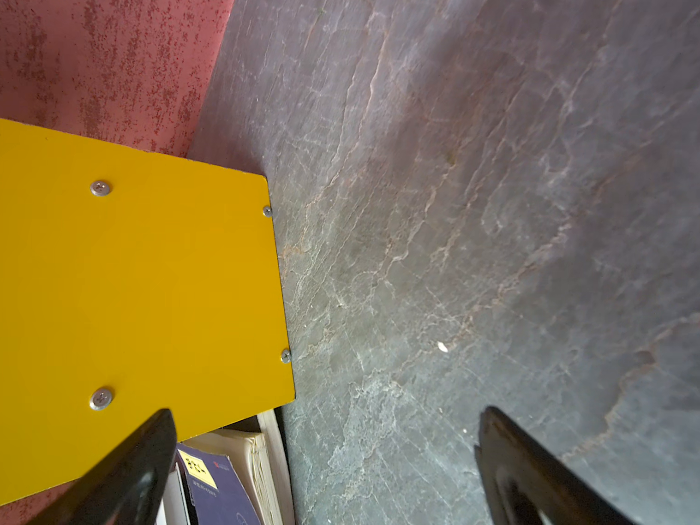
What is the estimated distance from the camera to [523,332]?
15.4cm

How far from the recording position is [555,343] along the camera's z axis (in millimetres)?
145

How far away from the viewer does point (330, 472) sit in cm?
24.1

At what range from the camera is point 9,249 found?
160 millimetres

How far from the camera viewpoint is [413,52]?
0.192 meters

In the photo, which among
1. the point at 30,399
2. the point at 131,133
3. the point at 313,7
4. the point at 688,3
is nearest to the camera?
the point at 688,3

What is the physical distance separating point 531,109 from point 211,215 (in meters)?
0.228

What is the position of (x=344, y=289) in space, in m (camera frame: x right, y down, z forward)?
(-0.006, 0.018, 0.232)

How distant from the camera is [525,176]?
153 mm

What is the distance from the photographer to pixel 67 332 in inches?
6.68

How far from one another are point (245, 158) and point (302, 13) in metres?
0.142

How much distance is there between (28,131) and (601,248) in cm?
31.5

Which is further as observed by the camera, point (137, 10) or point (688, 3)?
point (137, 10)

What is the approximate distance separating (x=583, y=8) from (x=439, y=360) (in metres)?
0.164

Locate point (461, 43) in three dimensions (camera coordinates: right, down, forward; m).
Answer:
(0.060, -0.112, 0.172)

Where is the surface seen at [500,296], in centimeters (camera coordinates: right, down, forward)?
(7.2, 1.5, 16.0)

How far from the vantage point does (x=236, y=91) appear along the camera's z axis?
14.04 inches

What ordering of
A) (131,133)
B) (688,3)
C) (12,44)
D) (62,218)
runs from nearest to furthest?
1. (688,3)
2. (62,218)
3. (12,44)
4. (131,133)

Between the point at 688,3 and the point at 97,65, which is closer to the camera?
the point at 688,3

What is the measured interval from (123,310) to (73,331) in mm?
27

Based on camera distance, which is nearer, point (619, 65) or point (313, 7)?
point (619, 65)

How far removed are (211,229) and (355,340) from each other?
0.145 m

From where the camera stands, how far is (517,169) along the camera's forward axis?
15.4cm
